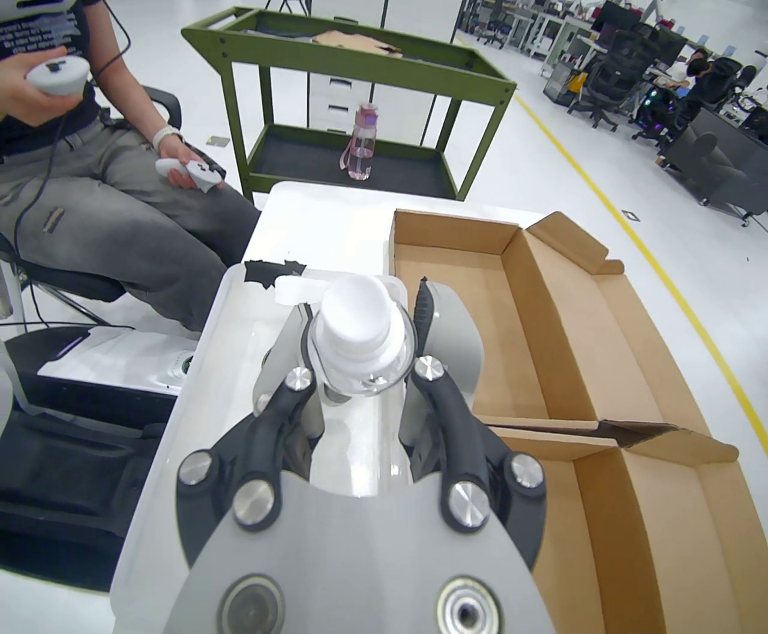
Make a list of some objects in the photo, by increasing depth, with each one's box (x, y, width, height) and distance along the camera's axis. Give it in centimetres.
- open cardboard box: [389, 210, 379, 424]; 23.4 cm
- white plastic tray: [110, 265, 299, 369]; 30.7 cm
- black office chair: [0, 86, 182, 239]; 51.1 cm
- green utility cart: [182, 7, 333, 193]; 56.1 cm
- pink water bottle: [340, 103, 38, 78]; 90.4 cm
- white drawer cabinet: [308, 0, 153, 145]; 168.2 cm
- computer monitor: [592, 0, 49, 32]; 241.5 cm
- black office chair: [568, 54, 77, 78]; 261.7 cm

